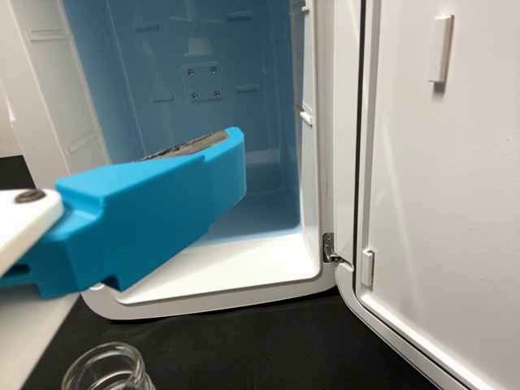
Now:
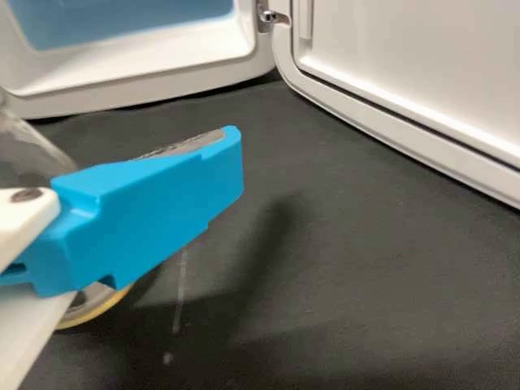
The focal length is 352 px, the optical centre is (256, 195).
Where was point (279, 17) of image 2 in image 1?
[343, 261]
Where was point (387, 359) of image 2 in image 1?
out of view
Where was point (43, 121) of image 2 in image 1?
[137, 321]
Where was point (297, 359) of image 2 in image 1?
out of view
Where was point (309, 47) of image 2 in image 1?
[370, 289]
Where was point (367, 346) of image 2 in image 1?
out of view
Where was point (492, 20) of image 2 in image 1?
out of view
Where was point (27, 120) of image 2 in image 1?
[124, 320]
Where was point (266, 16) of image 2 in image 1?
[332, 257]
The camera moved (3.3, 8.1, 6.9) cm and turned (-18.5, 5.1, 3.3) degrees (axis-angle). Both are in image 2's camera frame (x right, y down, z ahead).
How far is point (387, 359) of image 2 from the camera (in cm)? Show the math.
In image 1: out of view, so can't triangulate
Depth by eye ≈ 15.6 cm
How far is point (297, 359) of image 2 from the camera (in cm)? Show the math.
In image 1: out of view, so can't triangulate
Depth by eye ≈ 16.0 cm
